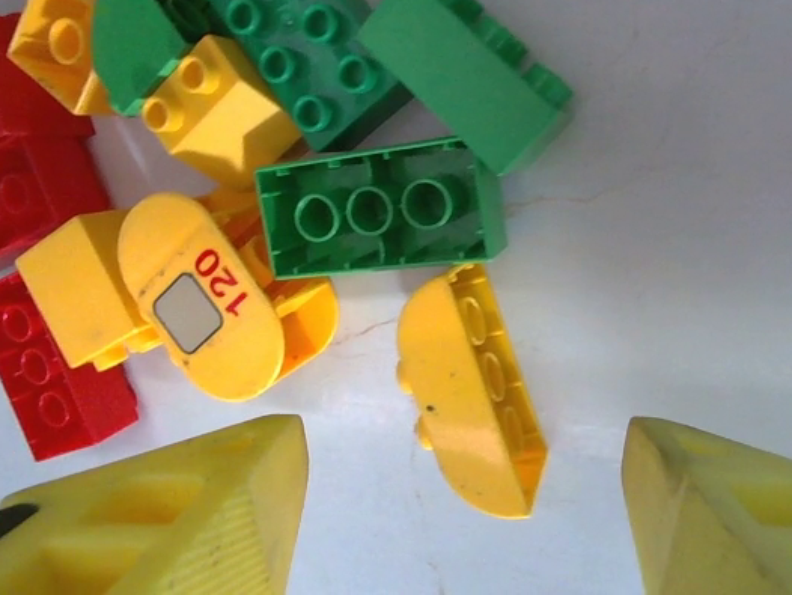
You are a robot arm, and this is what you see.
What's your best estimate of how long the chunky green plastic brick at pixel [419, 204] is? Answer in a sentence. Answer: It's 6.5 cm long.
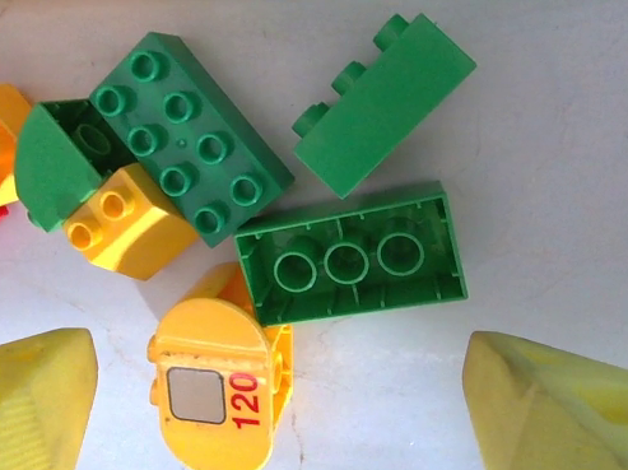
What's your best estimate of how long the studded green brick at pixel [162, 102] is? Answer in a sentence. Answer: It's 6.0 cm long.
